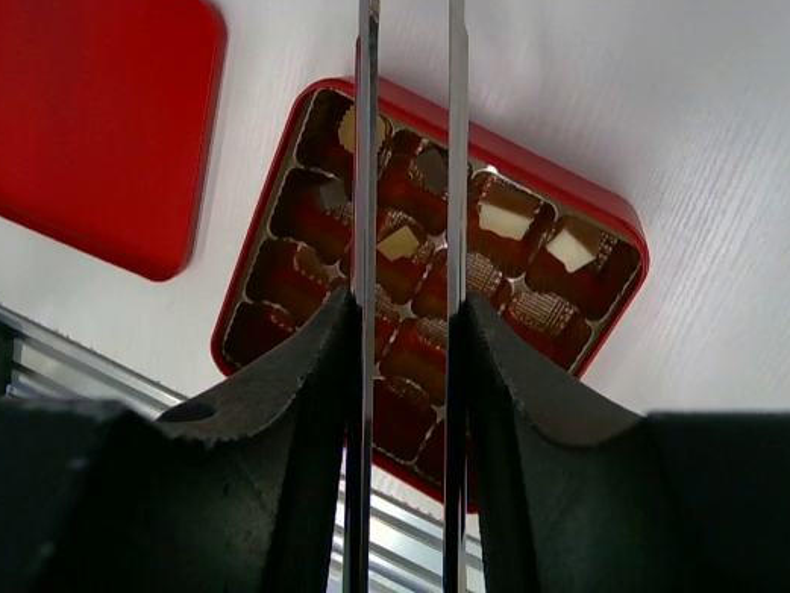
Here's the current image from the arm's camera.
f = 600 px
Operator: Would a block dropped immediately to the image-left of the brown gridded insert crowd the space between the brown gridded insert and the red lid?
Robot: yes
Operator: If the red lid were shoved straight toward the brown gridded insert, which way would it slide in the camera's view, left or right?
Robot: right
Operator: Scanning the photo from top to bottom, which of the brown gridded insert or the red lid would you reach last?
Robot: the brown gridded insert
